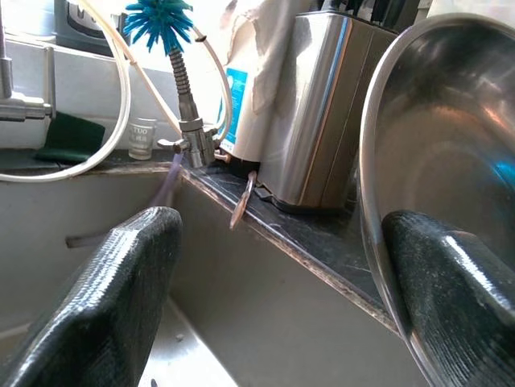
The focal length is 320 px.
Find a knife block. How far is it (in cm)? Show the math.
Position in the image: (315, 114)
Opposite edges: (290, 208), (349, 16)
Apparent span = √((349 - 290)² + (208 - 16)²) = 201 px
Real span ≈ 23.1 cm
Distance = focal length · real span / apparent span = 320 · 23.1 / 201 = 36.8 cm
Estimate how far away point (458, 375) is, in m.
0.07
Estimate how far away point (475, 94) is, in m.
0.17
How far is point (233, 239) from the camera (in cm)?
40.5
